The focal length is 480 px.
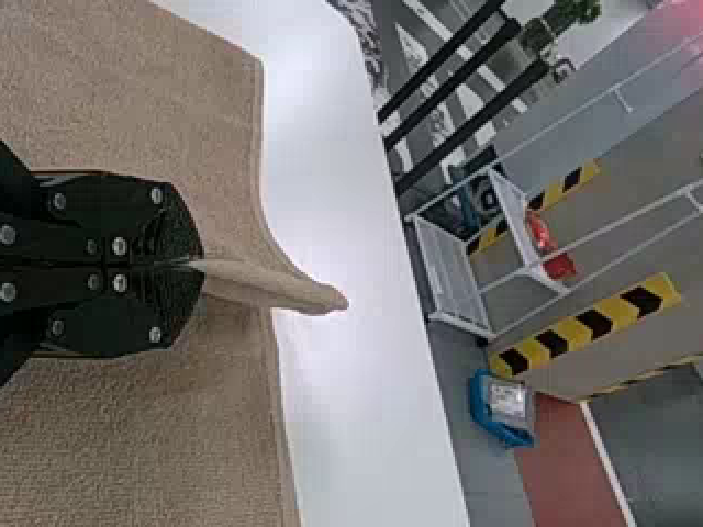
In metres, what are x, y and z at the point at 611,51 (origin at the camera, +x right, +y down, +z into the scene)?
(1.196, -0.975, 2.142)

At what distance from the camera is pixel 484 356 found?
2125 mm

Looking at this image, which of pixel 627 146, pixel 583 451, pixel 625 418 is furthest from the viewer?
pixel 625 418

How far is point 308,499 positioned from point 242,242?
0.513 feet

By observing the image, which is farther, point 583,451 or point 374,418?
point 583,451

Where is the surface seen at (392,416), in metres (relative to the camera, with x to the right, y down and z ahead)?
(0.029, 0.107, 0.335)

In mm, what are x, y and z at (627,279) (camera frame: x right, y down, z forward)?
(1038, 62, 1761)

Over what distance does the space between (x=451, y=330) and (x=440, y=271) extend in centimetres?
26.3

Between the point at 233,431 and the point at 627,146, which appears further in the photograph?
the point at 627,146

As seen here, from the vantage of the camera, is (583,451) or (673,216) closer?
(673,216)

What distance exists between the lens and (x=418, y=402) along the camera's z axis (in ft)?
1.18

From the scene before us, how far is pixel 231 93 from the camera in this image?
367mm

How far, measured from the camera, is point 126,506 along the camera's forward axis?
19.3cm

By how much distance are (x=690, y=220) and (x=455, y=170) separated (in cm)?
126.6

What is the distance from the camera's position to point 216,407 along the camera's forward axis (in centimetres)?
24.0

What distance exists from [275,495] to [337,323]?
5.30 inches

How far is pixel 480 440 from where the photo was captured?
1.79 metres

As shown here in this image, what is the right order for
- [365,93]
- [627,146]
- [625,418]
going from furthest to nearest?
[625,418]
[627,146]
[365,93]

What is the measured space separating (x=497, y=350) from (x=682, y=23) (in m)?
1.61

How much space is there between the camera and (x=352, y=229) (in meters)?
0.42

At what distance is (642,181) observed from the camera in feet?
6.07

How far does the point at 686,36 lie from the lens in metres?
1.97

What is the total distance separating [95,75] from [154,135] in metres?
0.05
